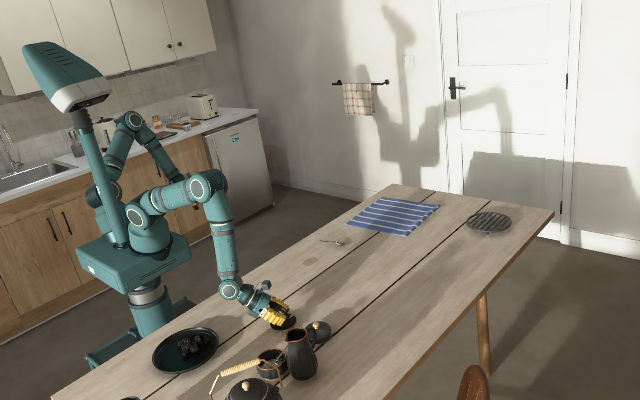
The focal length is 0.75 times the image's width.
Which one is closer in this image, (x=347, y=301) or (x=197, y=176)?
(x=197, y=176)

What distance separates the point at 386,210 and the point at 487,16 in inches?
59.51

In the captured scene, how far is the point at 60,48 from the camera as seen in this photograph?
1.67 metres

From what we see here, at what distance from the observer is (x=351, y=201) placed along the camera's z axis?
4302mm

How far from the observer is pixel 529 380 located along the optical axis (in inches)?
85.03

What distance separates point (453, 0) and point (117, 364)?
2.76 m

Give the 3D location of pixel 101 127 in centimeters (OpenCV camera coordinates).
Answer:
(-156.2, -51.8, 345.0)

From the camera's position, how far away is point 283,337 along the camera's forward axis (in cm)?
154.5

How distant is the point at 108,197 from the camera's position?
1.80 m

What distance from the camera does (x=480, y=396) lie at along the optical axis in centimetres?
115.2

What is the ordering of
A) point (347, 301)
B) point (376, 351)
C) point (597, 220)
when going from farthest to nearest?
point (597, 220), point (347, 301), point (376, 351)

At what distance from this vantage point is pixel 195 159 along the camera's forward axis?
380.0cm

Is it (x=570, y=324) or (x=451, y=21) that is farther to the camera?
(x=451, y=21)

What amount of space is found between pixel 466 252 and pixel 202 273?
2212 millimetres

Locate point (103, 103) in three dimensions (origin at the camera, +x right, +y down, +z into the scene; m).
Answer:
(-1.697, -0.757, 3.784)

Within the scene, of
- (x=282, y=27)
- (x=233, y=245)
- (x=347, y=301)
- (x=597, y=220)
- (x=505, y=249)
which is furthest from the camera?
(x=282, y=27)

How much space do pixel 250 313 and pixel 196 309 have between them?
28.7 centimetres

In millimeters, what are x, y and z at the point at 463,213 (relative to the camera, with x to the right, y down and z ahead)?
(639, 60, 2150)

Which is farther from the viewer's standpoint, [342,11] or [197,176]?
[342,11]

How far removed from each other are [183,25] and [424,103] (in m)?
2.01

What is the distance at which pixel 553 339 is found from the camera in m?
2.37

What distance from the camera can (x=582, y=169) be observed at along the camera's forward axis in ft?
9.50

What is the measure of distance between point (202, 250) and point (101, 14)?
1869 millimetres
